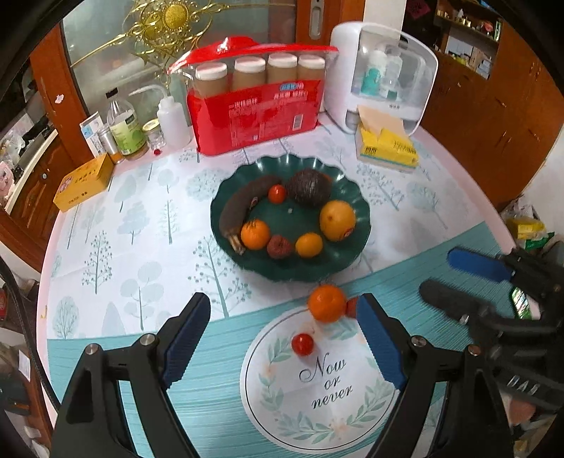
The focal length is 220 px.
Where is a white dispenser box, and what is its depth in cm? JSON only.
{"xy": [380, 78], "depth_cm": 38.8}
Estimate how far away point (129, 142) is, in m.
0.381
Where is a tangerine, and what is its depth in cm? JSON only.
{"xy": [326, 304], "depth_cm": 23.1}
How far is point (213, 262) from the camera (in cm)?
29.1
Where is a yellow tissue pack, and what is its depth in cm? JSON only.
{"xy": [387, 146], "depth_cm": 37.1}
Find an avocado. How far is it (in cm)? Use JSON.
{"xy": [308, 187], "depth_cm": 29.5}
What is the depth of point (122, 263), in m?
0.284
